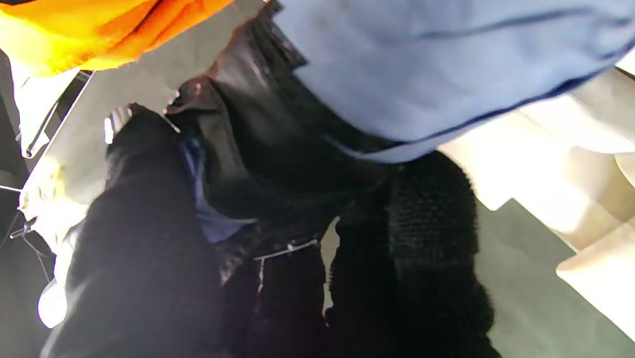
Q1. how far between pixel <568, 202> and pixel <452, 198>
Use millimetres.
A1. approx 576 millimetres

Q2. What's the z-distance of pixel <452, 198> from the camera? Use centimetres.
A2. Around 10.2 centimetres.

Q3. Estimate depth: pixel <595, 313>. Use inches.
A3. Somewhere near 20.7 inches.

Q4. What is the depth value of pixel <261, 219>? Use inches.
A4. Roughly 4.1 inches from the viewpoint.

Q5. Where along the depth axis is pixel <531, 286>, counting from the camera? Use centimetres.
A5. Close to 56.4 centimetres.

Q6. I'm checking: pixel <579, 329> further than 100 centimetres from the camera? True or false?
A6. false

